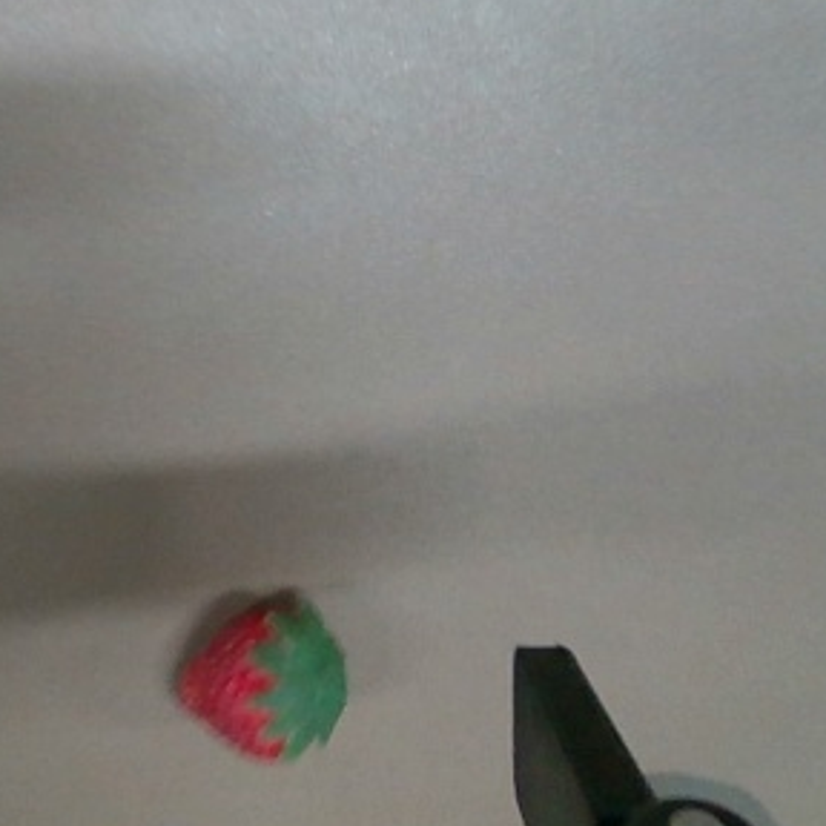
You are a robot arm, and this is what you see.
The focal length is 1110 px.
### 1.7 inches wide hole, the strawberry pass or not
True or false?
True.

